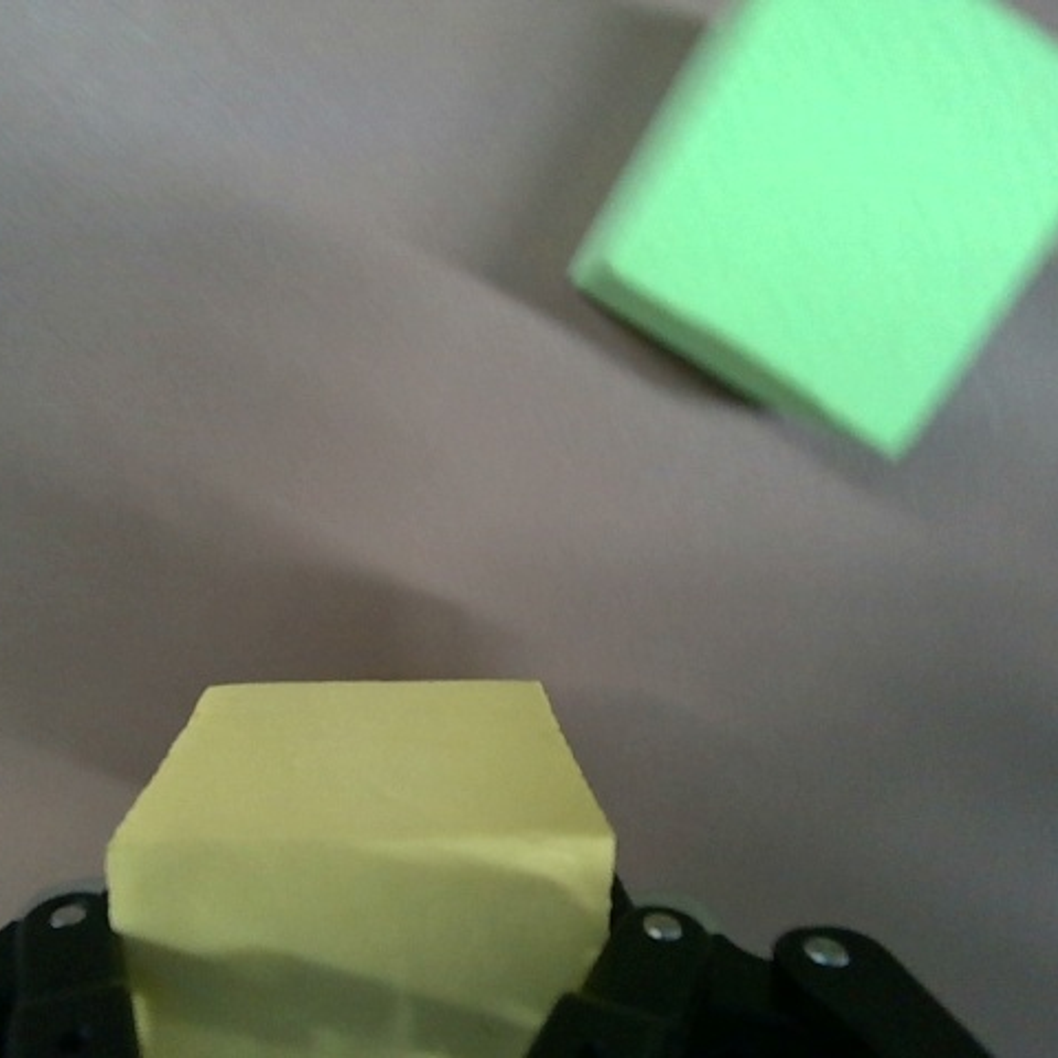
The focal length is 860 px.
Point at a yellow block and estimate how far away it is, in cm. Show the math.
Location: (360, 869)
Opposite edges: (109, 869), (611, 869)
Span in the image = 611 - 109 = 502 px
Real span ≈ 6.2 cm
Distance from the camera = focal length × real span / span in the image = 860 × 6.2 / 502 = 10.6 cm
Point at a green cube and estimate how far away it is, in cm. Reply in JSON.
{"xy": [858, 175], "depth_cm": 12.7}
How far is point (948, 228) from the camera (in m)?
0.129
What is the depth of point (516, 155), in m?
0.181
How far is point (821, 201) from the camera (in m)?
0.129
